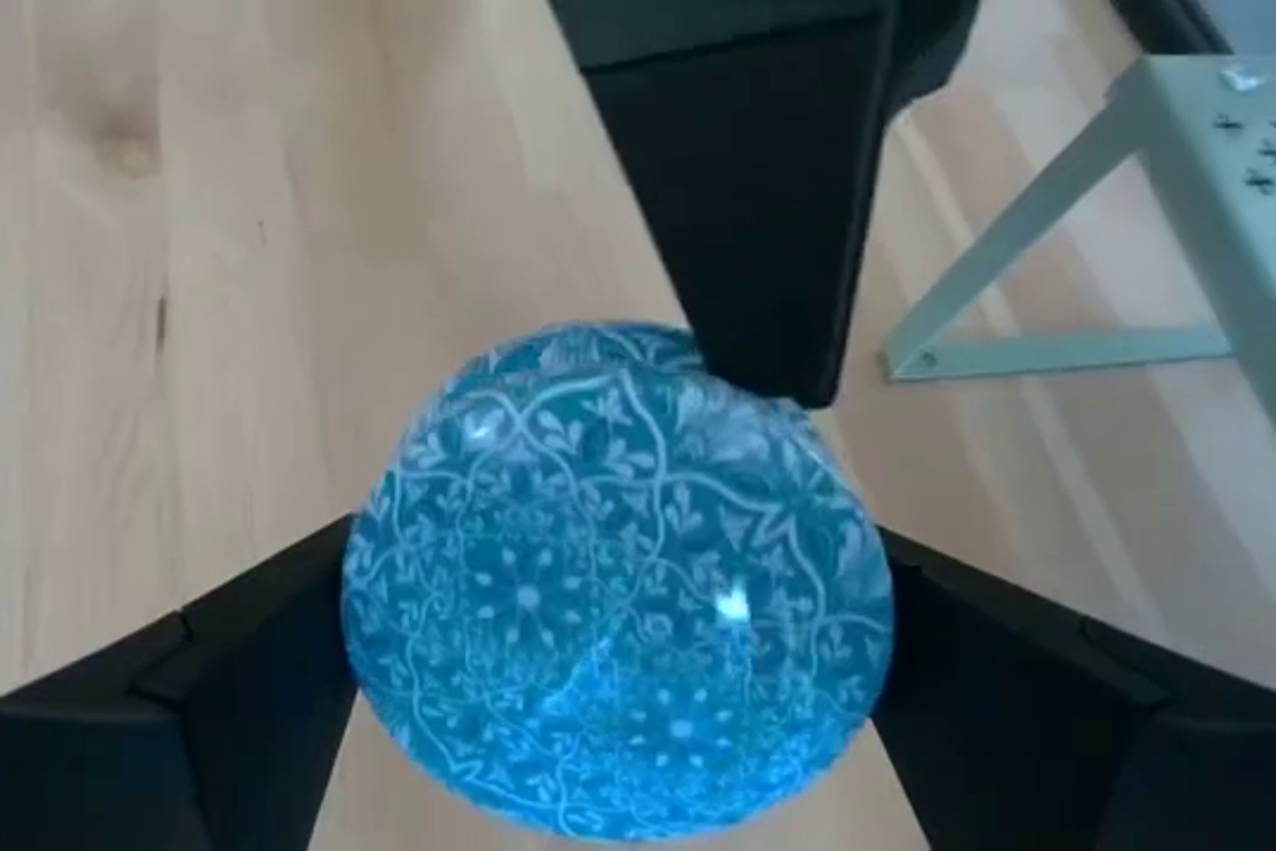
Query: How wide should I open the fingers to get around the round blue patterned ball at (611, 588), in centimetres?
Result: About 6.1 centimetres.
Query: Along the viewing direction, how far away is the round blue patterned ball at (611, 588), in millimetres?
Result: About 85 millimetres.
